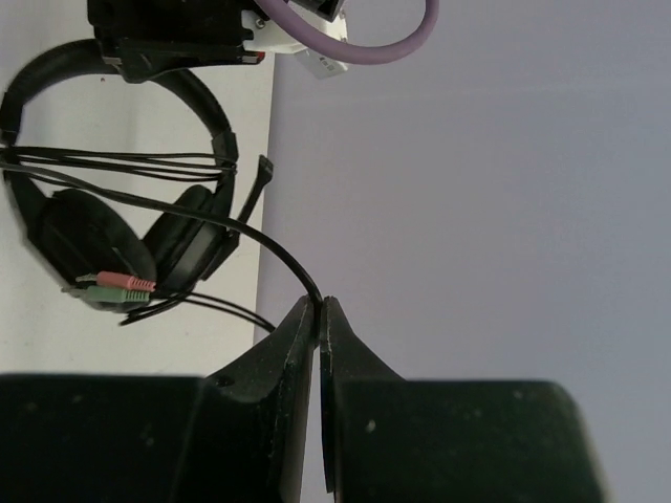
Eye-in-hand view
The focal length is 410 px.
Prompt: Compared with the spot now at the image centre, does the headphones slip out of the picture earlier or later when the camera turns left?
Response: later

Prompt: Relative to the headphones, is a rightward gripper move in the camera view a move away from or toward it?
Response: away from

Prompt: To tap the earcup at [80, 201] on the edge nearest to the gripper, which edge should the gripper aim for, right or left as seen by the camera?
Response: right

